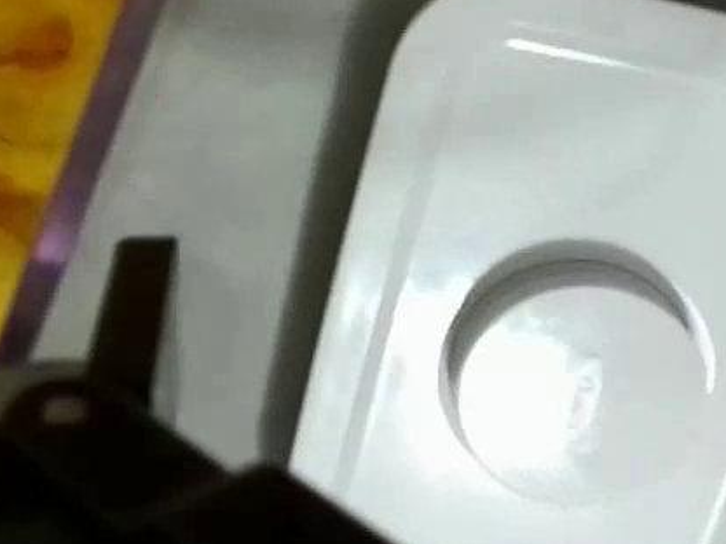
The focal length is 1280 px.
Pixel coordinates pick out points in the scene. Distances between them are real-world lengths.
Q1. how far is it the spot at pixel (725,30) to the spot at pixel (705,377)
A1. 7.4 centimetres

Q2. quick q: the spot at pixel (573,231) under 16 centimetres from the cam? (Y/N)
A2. N

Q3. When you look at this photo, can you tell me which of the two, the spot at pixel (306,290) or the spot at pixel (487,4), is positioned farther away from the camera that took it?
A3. The spot at pixel (306,290)

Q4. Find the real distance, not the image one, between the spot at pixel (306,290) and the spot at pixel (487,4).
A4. 8.9 centimetres

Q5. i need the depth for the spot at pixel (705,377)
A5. 27.6 centimetres

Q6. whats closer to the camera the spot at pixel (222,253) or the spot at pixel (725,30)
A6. The spot at pixel (725,30)

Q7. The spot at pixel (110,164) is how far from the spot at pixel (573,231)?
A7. 10.5 centimetres

